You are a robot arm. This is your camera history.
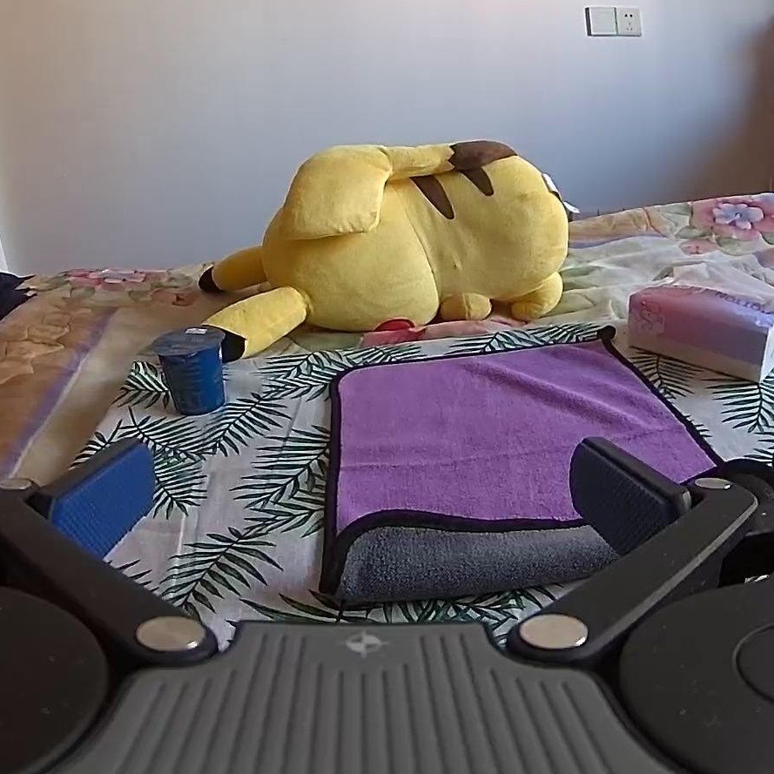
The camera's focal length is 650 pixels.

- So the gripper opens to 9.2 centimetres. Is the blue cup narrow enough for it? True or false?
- true
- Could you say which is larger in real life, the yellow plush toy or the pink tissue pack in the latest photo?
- the yellow plush toy
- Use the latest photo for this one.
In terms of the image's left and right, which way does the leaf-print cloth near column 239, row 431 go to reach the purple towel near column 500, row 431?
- right
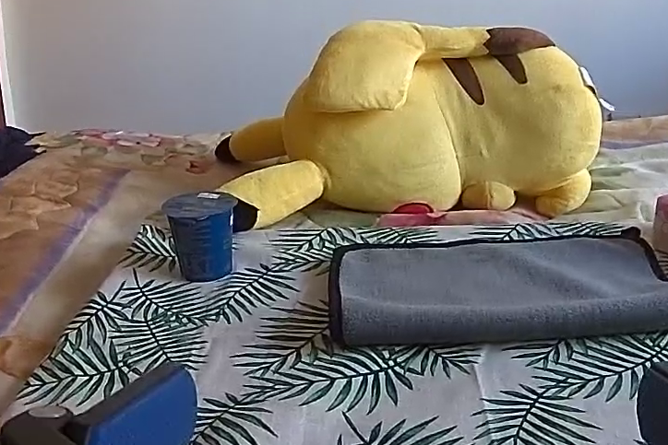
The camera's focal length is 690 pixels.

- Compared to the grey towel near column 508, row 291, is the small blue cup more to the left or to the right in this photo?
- left
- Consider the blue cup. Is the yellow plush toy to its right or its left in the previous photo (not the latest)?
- right
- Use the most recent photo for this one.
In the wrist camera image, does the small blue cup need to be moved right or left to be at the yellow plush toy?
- right
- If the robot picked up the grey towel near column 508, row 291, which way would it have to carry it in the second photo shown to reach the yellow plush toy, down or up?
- up
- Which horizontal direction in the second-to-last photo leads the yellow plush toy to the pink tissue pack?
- right
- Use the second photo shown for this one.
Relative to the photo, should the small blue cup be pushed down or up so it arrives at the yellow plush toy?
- up
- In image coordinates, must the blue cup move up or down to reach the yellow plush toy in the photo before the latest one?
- up
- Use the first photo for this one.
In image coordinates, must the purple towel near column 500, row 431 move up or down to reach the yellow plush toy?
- up
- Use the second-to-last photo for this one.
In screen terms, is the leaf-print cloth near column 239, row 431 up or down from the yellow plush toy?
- down
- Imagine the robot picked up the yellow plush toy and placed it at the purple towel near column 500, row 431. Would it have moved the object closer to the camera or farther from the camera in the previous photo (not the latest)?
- closer
